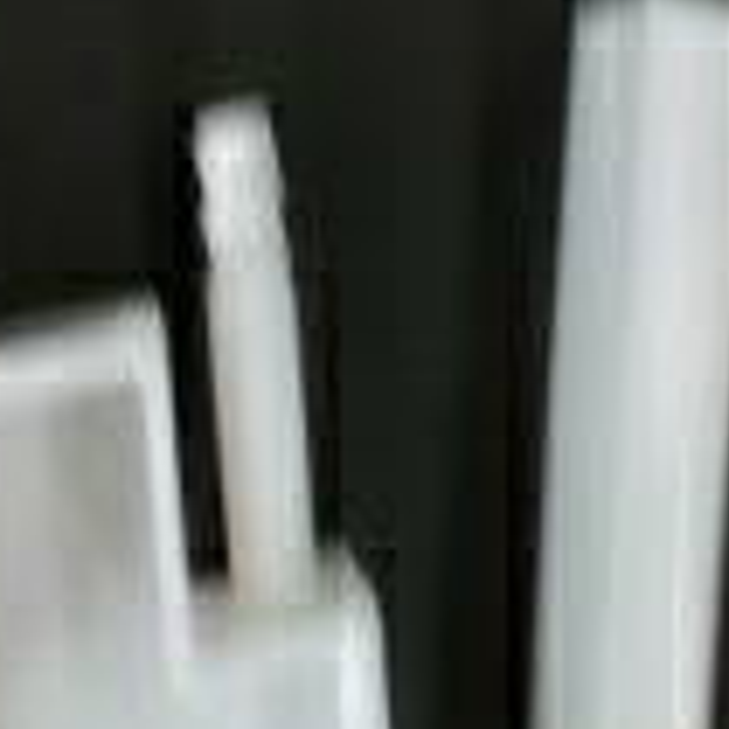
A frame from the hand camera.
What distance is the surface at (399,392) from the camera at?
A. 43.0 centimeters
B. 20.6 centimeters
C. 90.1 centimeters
B
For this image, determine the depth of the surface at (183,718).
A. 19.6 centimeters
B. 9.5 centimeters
A
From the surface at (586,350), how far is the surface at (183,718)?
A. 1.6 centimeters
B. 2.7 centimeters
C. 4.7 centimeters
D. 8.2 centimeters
D
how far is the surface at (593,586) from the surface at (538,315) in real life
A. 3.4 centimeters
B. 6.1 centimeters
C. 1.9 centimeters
A
